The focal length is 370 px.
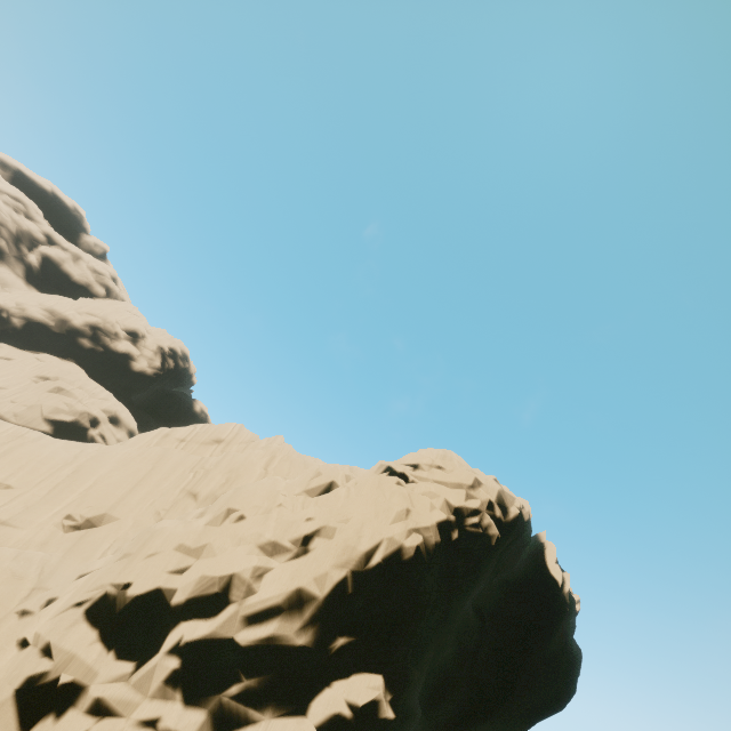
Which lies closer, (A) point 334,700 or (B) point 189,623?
(A) point 334,700

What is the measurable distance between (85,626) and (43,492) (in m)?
12.4

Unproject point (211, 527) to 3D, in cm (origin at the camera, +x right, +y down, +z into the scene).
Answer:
(-610, 642, 1451)

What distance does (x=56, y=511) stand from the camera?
19.6 m

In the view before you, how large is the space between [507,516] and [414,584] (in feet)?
23.6

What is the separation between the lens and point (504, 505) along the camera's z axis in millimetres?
17859

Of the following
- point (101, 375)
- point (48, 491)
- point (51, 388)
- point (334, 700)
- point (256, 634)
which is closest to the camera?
point (334, 700)

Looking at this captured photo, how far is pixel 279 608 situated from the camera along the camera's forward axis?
1164cm

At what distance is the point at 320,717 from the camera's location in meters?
10.2

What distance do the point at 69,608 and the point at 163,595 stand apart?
327cm

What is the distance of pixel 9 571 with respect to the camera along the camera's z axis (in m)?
14.0

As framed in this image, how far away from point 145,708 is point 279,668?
12.8 feet

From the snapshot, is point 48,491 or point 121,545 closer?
point 121,545

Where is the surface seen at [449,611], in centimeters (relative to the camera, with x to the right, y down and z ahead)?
(318, 932, 1384)

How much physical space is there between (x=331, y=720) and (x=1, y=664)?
1012 centimetres

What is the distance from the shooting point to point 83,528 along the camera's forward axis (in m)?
19.7

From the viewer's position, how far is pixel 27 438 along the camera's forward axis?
24.1 meters

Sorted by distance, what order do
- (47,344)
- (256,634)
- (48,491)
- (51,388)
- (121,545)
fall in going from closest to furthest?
(256,634) → (121,545) → (48,491) → (51,388) → (47,344)

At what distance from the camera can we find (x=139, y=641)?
12.0 metres

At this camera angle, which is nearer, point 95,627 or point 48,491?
point 95,627

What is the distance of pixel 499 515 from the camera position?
1711 centimetres

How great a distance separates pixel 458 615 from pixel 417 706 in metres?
3.86

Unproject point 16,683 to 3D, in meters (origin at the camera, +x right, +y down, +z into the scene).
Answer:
(-10.08, 9.19, 10.55)
